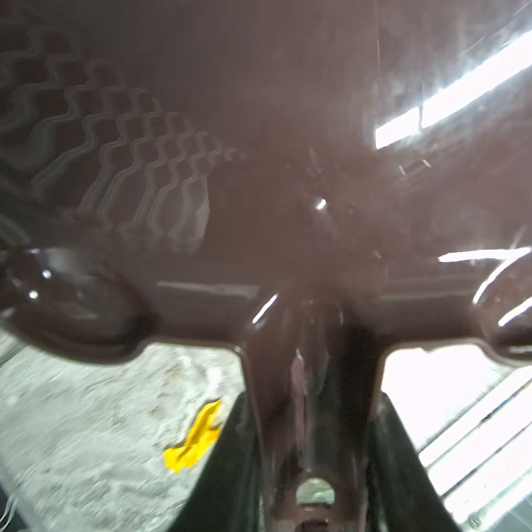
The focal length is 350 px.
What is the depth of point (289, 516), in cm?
5.7
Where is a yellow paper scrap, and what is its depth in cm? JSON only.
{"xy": [185, 457], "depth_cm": 37.4}
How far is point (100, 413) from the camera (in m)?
0.382
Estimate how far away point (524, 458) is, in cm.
34.6
